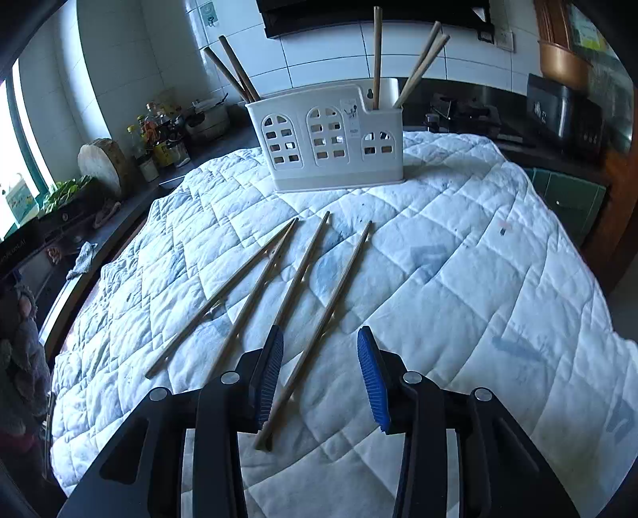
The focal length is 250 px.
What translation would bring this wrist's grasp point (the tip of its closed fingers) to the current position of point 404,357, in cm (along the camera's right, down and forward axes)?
(6.0, 2.4, 2.9)

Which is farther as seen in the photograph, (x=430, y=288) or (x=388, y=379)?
(x=430, y=288)

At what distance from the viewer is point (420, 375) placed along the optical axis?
7.6cm

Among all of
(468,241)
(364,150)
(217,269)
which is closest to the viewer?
(468,241)

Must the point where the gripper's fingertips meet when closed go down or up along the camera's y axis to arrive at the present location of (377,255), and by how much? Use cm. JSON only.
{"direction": "up", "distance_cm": 5.2}

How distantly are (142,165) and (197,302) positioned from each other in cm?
82.1

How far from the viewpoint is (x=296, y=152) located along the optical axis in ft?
0.966

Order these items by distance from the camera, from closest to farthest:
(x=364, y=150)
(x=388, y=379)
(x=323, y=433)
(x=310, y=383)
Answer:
(x=388, y=379), (x=323, y=433), (x=310, y=383), (x=364, y=150)

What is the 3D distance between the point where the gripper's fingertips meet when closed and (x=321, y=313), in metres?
0.068

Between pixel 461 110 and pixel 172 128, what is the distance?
999 mm

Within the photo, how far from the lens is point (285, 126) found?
0.877 feet

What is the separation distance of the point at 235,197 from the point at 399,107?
10.99 inches

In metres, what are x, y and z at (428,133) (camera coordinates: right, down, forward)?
(0.238, -0.298, 0.432)

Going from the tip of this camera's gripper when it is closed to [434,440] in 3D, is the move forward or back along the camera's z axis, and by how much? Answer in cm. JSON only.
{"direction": "back", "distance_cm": 8.1}

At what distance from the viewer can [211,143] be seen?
0.832m

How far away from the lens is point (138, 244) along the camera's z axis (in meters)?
0.358

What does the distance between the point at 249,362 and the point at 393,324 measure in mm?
123

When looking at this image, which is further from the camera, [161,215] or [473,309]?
[161,215]

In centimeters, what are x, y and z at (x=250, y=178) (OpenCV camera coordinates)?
(-12.1, -16.6, 40.8)

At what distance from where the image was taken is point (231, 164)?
49.6 centimetres

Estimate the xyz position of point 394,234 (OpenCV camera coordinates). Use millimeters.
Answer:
(79, -38, 244)

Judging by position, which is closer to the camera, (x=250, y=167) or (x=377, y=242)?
(x=377, y=242)

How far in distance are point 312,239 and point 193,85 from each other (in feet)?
3.899

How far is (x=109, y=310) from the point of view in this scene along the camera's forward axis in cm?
25.6

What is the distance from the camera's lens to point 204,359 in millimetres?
183

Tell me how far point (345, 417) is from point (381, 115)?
303mm

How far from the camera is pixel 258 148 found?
1.721 feet
